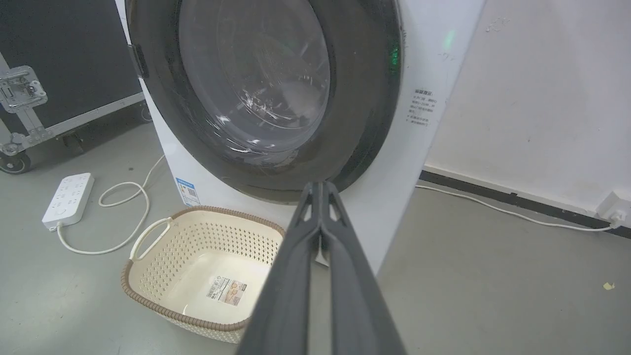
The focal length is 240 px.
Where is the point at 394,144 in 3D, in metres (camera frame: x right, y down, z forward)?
(0.118, -0.047, 0.355)

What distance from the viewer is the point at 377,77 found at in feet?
0.895

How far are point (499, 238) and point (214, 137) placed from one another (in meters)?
0.864

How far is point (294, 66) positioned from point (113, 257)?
68.5 cm

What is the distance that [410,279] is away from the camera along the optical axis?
625 mm

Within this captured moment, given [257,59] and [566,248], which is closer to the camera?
[257,59]

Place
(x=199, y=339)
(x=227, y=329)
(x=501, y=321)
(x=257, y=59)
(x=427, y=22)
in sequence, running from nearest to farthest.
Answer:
(x=427, y=22) < (x=227, y=329) < (x=257, y=59) < (x=199, y=339) < (x=501, y=321)

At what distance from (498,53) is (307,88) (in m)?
0.605

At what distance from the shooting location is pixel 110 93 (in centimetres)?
99.3

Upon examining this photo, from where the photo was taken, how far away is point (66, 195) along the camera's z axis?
0.770 m

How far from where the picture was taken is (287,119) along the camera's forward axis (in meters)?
0.459

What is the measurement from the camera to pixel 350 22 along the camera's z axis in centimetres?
26.6

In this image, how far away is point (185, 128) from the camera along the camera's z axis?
19.37 inches

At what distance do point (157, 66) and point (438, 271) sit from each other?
0.806 m

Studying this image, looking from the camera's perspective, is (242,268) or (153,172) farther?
(153,172)

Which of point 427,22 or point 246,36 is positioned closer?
point 427,22

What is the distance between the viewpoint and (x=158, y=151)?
1041 mm

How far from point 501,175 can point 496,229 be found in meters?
0.188

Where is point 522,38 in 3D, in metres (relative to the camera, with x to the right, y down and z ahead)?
(0.554, -0.365, 0.607)

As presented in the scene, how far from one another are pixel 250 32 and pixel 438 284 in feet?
2.325

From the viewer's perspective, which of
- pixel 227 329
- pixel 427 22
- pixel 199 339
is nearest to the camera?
pixel 427 22

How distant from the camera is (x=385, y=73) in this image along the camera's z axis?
0.264 meters

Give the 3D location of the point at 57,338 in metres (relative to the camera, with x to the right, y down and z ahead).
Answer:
(-0.544, 0.346, 0.472)
